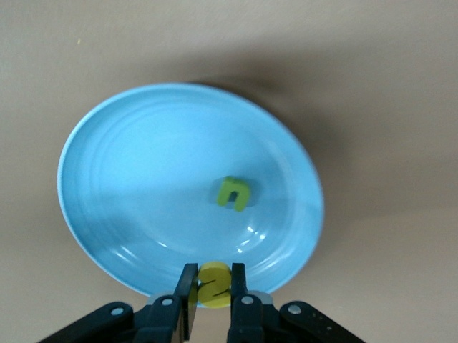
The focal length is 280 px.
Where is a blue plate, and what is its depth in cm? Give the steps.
Pixel: (147, 160)
Opposite edges: (58, 191), (319, 185)
Size in the image = sqrt((319 - 58)^2 + (191 - 185)^2) = 261 px
True size: about 18.9 cm
Depth = focal length * true size / size in the image = 280 * 18.9 / 261 = 20.3 cm
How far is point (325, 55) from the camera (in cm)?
17.2
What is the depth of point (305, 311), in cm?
10.7
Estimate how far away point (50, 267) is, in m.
0.279
